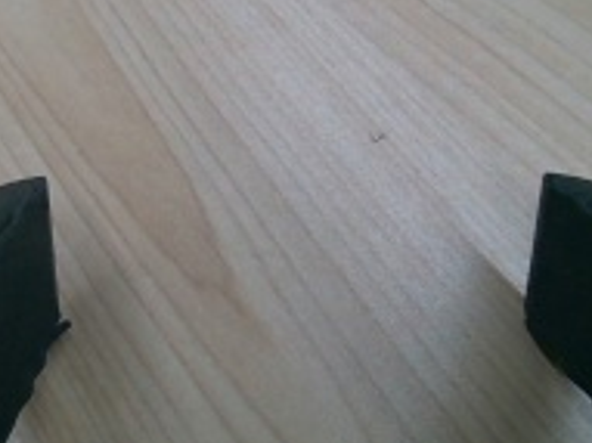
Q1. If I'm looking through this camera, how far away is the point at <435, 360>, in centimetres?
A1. 10.3

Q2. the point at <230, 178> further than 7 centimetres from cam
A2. Yes.

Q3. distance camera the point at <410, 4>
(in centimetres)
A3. 13.3

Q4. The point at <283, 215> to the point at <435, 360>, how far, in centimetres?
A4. 3.2

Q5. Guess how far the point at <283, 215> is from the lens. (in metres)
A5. 0.111

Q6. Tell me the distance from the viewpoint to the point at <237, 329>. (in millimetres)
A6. 102

